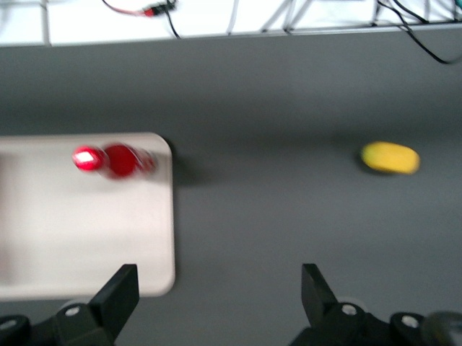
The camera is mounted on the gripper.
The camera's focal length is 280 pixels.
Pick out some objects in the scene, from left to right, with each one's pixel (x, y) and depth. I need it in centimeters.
1. white tray: [65, 231]; 46.9 cm
2. red bottle: [113, 161]; 33.3 cm
3. yellow object: [382, 156]; 43.9 cm

